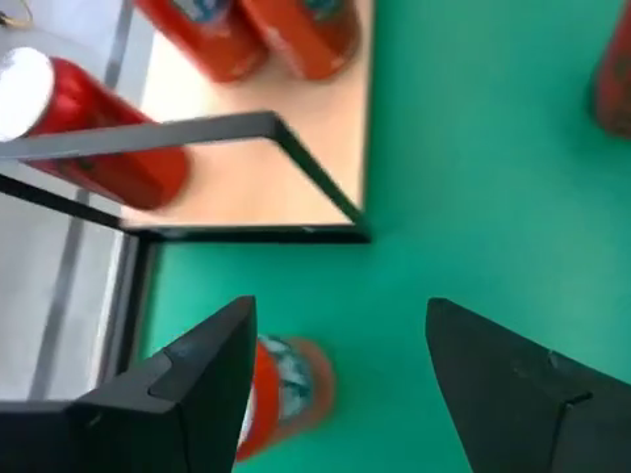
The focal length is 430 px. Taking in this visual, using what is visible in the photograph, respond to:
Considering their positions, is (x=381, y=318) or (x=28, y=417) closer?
(x=28, y=417)

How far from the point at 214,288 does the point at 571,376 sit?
1.005ft

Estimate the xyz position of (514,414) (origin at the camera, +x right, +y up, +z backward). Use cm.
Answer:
(3.3, -2.9, -7.0)

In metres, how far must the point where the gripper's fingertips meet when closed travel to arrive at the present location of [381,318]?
0.195

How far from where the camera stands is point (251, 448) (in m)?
0.191

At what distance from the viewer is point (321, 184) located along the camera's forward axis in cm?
19.6

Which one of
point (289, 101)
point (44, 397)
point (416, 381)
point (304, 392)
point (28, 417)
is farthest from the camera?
point (44, 397)

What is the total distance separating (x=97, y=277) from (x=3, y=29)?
149.3cm

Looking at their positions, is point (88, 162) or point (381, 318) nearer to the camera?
point (88, 162)

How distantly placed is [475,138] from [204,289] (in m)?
0.239

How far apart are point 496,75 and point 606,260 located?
14.9 centimetres

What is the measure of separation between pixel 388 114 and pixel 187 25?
0.519 feet

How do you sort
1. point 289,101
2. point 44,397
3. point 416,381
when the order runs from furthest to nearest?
point 44,397
point 289,101
point 416,381

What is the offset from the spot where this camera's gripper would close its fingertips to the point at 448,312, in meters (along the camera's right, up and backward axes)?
(0.023, 0.003, 0.015)

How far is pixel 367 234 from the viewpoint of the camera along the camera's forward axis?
298mm

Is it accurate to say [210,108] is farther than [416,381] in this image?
Yes

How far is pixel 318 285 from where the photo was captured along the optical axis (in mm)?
318

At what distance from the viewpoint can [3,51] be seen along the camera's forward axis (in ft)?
6.501

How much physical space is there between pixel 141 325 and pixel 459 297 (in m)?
0.259

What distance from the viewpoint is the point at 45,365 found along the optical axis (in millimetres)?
1450

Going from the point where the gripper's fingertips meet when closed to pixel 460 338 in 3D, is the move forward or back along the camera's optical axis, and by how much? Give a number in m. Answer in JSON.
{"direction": "back", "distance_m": 0.023}

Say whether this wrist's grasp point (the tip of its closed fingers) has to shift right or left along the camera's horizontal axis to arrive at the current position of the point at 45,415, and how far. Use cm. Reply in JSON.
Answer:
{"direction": "left", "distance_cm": 2.9}

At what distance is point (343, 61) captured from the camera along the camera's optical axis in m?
0.292

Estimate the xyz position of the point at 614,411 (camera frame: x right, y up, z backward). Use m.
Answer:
(0.038, -0.022, -0.055)

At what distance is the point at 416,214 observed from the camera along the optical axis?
1.009ft

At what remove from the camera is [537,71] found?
304 millimetres

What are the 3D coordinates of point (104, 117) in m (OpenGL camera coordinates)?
(-0.122, 0.069, -0.242)
